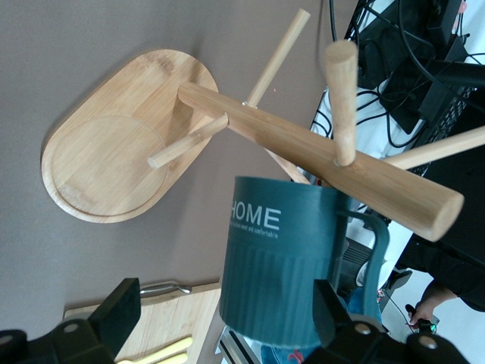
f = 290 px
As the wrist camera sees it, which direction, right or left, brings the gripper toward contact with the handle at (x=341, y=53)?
right
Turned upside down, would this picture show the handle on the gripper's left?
yes
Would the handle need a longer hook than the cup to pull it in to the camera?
no
